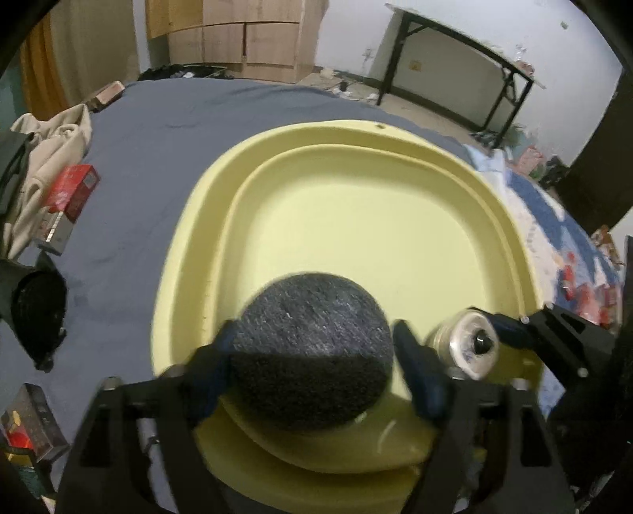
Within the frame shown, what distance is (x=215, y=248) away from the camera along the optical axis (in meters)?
0.112

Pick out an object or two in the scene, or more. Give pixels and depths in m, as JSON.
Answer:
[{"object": "grey-blue bedsheet", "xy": [166, 131], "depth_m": 0.185}]

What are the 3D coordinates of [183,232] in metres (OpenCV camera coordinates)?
(-0.058, -0.011, 0.097)

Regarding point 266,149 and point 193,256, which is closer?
point 193,256

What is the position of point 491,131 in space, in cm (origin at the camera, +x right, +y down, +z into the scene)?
(129.6, -92.1, 126.0)

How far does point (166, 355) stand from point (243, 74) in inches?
65.72

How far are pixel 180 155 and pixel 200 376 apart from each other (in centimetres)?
17.4

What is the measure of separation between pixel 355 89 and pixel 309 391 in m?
1.661

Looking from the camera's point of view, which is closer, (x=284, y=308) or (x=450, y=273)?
(x=284, y=308)

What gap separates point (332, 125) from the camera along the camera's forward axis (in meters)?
0.152

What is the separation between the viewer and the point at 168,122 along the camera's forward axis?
19.3 cm

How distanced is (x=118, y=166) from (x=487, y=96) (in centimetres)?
199.3

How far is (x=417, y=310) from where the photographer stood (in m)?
0.130

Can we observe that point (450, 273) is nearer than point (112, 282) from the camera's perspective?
No

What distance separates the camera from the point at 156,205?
141mm

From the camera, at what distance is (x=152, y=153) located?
16.7 cm

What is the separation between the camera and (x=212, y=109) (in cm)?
20.6

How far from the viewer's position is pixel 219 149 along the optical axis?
0.173m
